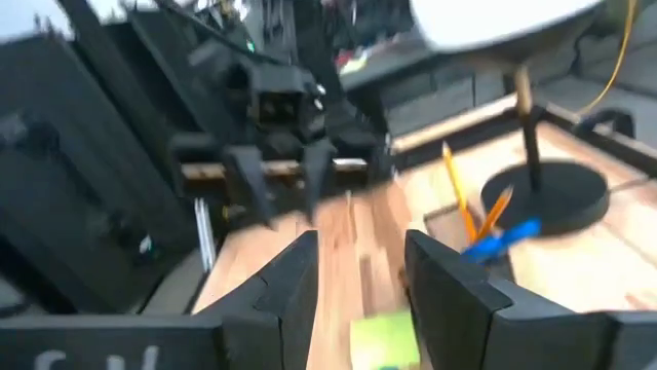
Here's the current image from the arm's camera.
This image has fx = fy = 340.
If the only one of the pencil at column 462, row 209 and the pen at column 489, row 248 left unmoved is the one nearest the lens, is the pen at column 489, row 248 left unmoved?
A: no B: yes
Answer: B: yes
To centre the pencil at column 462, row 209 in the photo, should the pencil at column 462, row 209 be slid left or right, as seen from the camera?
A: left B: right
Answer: A: left
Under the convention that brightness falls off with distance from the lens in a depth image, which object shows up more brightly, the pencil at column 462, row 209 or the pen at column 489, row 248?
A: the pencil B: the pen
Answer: B: the pen
